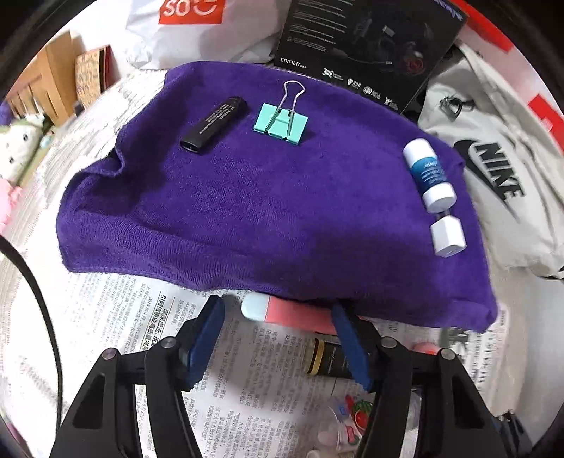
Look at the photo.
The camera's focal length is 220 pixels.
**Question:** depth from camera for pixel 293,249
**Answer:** 14 cm.

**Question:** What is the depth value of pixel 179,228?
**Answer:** 13 cm.

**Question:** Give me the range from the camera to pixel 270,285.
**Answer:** 11 cm.

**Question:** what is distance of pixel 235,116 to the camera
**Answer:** 17 cm.

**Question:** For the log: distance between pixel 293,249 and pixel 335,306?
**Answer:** 5 cm.

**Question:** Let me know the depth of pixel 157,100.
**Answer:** 13 cm.

